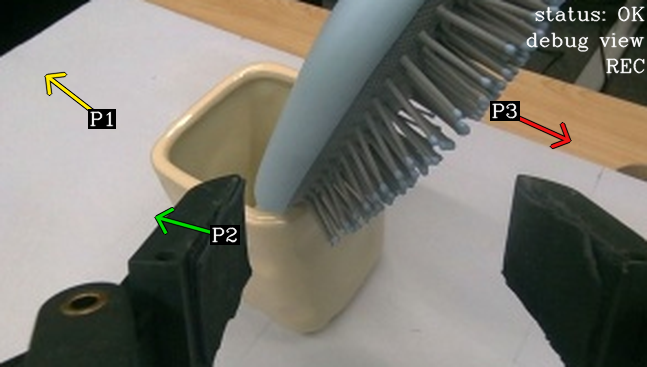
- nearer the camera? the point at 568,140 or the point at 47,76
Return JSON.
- {"result": "point at 568,140"}
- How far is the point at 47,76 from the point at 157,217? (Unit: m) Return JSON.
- {"result_m": 0.221}
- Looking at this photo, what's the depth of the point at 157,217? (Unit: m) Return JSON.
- {"result_m": 0.323}
